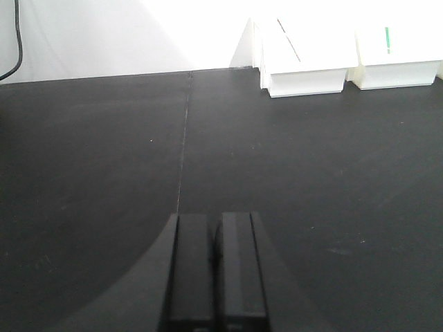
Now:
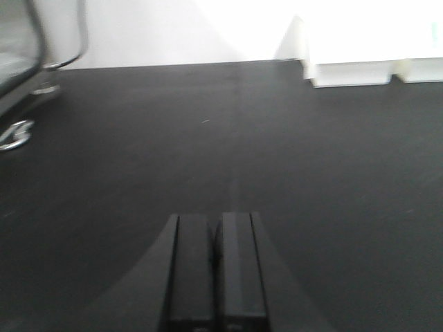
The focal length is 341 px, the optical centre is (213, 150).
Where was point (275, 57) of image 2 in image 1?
[230, 64]
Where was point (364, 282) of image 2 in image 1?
out of view
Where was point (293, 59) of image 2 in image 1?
[249, 66]
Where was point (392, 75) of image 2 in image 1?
[348, 82]
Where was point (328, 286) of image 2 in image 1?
out of view
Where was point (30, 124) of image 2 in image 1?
out of view
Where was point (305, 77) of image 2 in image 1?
[262, 86]
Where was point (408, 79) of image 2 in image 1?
[363, 86]
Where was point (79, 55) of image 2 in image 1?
[17, 68]
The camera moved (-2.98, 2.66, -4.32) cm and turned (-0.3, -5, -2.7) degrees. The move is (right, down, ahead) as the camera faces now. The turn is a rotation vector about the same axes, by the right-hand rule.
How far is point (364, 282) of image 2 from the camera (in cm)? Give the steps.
Same point in image 1: out of view, so can't triangulate
Estimated depth ≈ 28.0 cm
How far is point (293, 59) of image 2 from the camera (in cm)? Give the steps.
Same point in image 1: (249, 66)
Lens distortion: small
With the camera's turn undone = (249, 66) rotated by (0.3, 5, 2.7) degrees = (284, 65)
Disparity in x = 284 - 293 = -9 px, too small to triangulate
Estimated depth ≈ 82.3 cm
